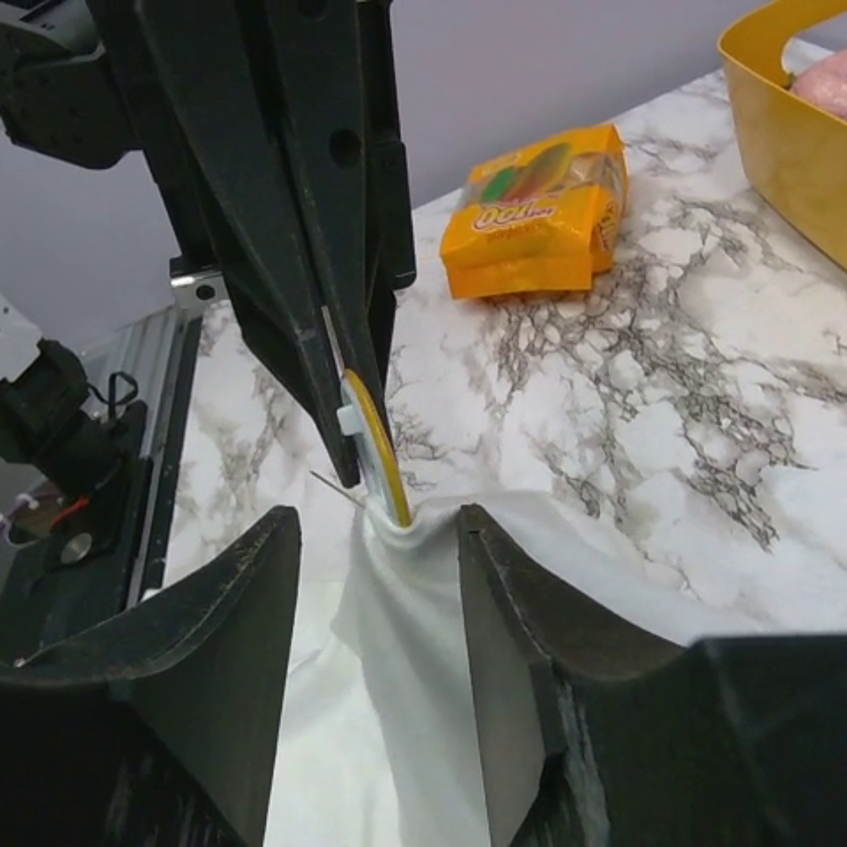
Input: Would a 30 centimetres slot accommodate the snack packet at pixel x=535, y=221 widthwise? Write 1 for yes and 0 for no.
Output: 1
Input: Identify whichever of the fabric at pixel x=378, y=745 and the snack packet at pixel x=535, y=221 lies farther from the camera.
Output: It's the snack packet.
